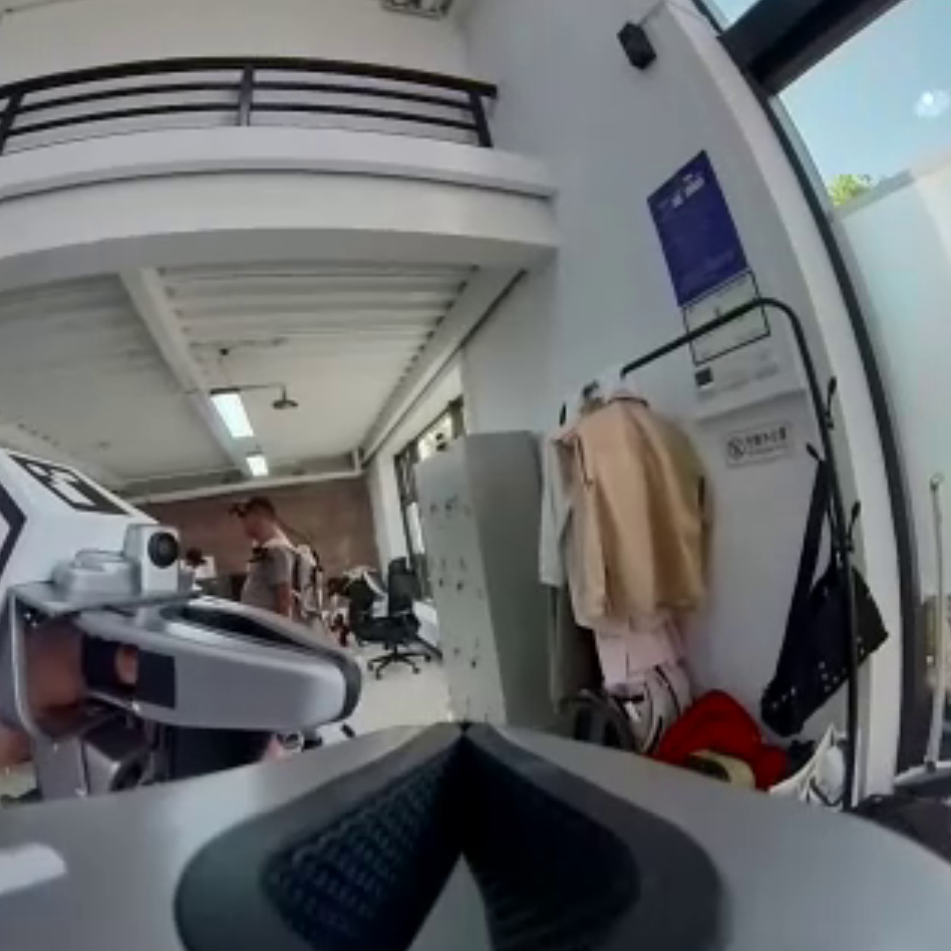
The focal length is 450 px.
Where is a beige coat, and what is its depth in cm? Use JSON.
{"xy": [636, 477], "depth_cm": 144.9}
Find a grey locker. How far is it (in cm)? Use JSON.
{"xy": [480, 489], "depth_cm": 232.1}
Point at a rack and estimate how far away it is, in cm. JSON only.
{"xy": [841, 540], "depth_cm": 87.3}
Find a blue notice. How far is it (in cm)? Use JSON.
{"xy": [687, 209], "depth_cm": 130.2}
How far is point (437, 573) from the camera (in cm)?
292.5
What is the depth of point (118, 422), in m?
3.88
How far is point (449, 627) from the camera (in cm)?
286.3
